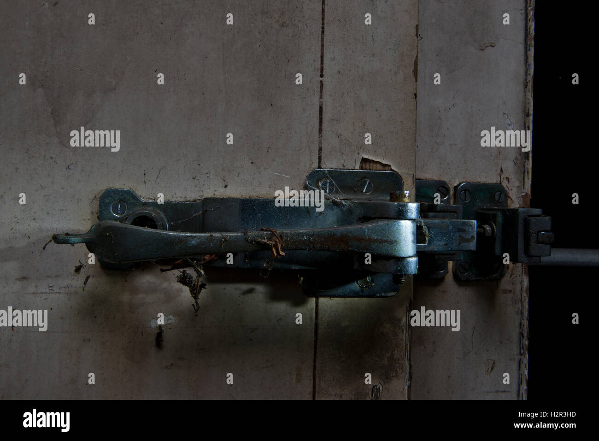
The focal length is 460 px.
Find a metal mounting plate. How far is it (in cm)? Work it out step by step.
Pixel: (484, 250)
Endpoints: (479, 183), (479, 279)
Size in the image = 279 − 183 = 96 px
Actual size ≈ 7.0 cm
Distance from the camera = focal length × actual size ÷ size in the image = 460 × 7.0 ÷ 96 = 33.5 cm
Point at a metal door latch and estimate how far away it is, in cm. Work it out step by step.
Pixel: (329, 237)
Endpoints: (53, 237), (549, 233)
Size in the image = √((549 − 53)² + (237 − 233)²) = 496 px
Actual size ≈ 30.3 cm
Distance from the camera = focal length × actual size ÷ size in the image = 460 × 30.3 ÷ 496 = 28.1 cm
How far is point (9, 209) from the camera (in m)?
0.28
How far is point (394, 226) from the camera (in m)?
0.26
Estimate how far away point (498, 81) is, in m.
0.34
